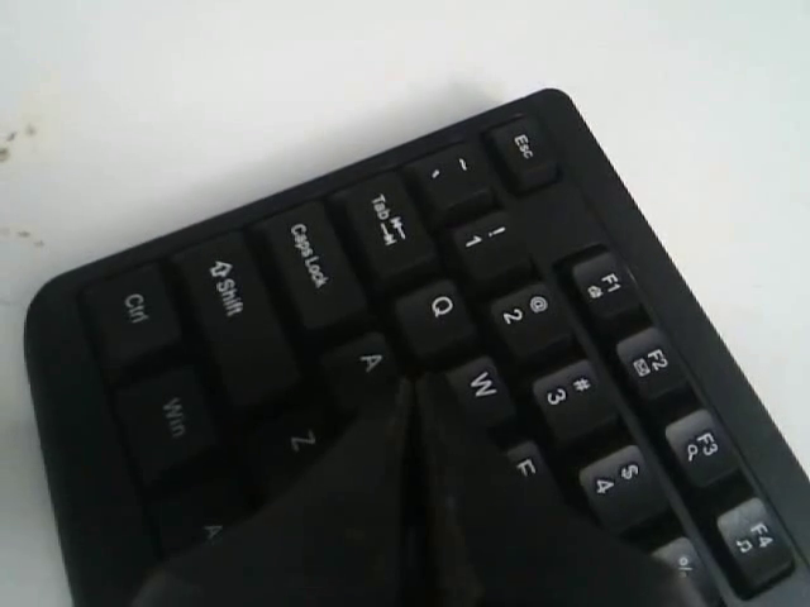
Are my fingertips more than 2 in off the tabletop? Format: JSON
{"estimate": false}
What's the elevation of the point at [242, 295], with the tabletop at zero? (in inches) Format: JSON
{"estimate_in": 0.7}
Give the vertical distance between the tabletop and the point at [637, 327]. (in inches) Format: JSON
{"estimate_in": 0.7}
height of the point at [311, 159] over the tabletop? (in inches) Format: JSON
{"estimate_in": 0.0}
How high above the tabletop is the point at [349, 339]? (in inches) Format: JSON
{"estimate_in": 0.7}
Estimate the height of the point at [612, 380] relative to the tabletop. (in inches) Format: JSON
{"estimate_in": 0.7}
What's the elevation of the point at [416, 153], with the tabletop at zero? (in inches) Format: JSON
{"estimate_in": 0.6}
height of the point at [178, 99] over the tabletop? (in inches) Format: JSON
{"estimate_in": 0.0}
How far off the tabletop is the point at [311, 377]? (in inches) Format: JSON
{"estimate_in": 0.7}
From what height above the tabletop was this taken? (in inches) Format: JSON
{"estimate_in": 5.9}
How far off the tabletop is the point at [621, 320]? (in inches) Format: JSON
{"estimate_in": 0.8}
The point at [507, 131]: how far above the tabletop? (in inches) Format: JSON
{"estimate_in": 0.7}
